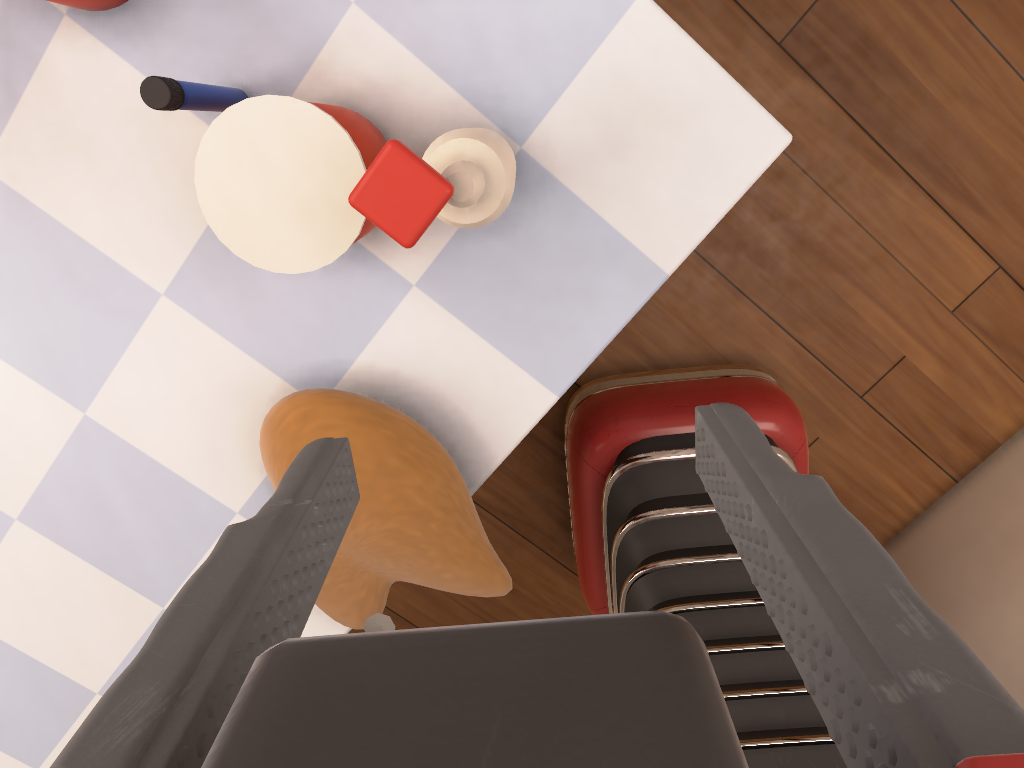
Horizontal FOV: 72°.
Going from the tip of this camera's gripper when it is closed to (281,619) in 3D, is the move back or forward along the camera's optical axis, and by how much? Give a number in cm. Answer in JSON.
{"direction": "back", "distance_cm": 5.0}

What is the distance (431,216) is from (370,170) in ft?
0.143

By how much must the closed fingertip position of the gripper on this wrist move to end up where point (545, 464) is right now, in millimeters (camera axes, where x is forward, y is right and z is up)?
(1386, 71, -161)

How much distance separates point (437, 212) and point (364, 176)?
0.154 feet

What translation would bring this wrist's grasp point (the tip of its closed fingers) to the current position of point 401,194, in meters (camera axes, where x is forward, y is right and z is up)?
(0.247, -0.068, 0.128)

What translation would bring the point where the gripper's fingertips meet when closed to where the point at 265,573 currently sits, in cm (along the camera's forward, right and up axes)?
(-5.2, -4.3, -1.5)

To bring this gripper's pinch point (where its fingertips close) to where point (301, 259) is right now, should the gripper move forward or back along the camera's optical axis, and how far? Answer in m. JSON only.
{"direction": "forward", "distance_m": 0.356}

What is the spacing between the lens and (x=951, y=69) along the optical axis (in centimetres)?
127.2

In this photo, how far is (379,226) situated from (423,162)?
0.046 meters

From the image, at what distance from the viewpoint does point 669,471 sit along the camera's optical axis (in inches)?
48.72

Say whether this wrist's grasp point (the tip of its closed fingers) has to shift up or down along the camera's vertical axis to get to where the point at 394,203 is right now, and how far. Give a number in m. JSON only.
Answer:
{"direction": "up", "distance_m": 0.123}

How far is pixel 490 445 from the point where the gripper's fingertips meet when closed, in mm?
570

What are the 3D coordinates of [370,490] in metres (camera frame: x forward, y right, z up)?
(0.652, -0.131, -0.099)

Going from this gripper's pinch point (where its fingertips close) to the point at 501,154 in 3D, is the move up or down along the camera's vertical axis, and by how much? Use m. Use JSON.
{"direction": "up", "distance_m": 0.172}

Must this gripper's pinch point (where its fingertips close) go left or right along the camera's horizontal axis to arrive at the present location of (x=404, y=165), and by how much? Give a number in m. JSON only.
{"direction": "left", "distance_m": 0.065}

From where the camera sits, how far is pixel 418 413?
0.724 metres

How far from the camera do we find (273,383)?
2.344ft

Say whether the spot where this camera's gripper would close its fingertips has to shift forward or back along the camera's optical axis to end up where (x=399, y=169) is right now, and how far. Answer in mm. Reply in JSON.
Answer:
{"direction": "forward", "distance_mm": 242}

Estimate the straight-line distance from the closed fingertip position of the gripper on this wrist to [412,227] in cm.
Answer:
28.3

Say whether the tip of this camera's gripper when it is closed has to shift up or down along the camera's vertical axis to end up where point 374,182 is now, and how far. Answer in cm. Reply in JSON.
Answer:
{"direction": "up", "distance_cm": 13.5}
